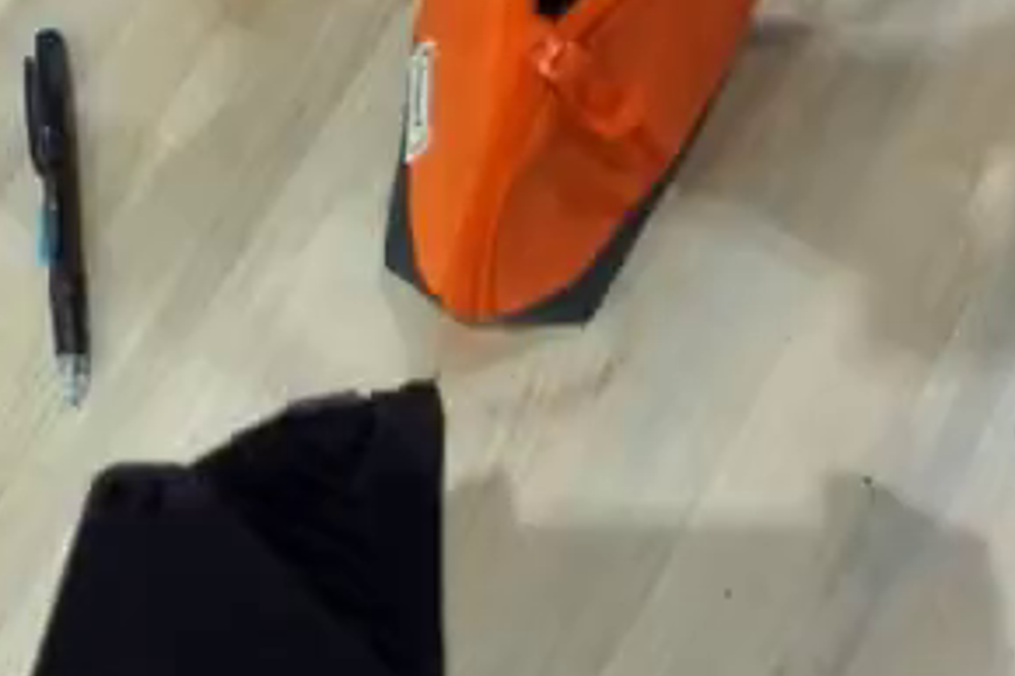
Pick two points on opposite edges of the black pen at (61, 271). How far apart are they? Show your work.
Actual span ≈ 14.0 cm
Endpoints: (44, 32), (71, 403)
Span in pixels = sqrt((71 - 44)^2 + (403 - 32)^2) = 372 px
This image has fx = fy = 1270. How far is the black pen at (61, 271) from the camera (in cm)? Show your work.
Depth = focal length * actual span / span in pixels = 1270 * 14.0 / 372 = 47.8 cm
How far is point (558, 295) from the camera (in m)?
0.430
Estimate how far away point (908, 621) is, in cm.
40.6
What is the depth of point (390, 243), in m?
0.449
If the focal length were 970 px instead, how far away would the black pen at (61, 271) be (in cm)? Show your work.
Depth = focal length * actual span / span in pixels = 970 * 14.0 / 372 = 36.5 cm
